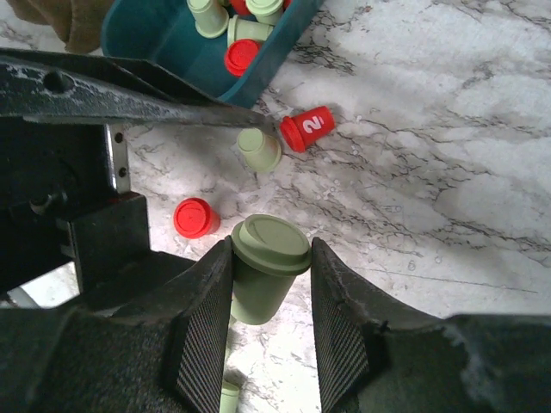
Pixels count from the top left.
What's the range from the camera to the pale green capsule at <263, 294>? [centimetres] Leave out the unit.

13.9

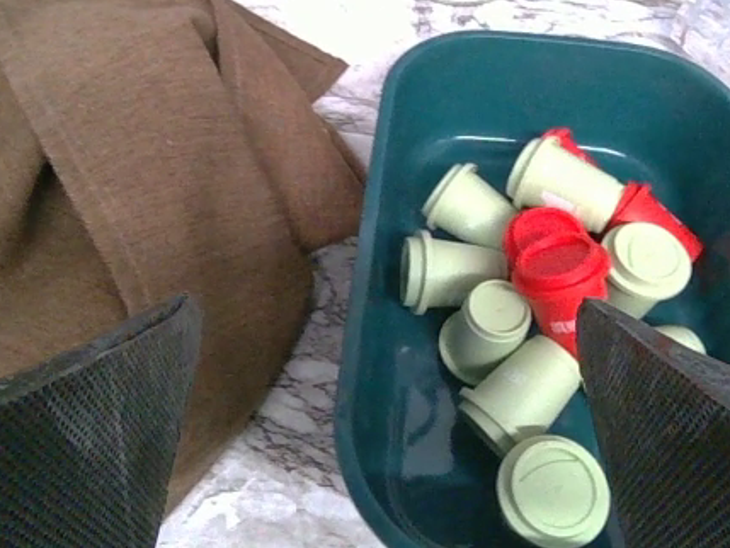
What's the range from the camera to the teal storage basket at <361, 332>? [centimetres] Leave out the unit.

22.7

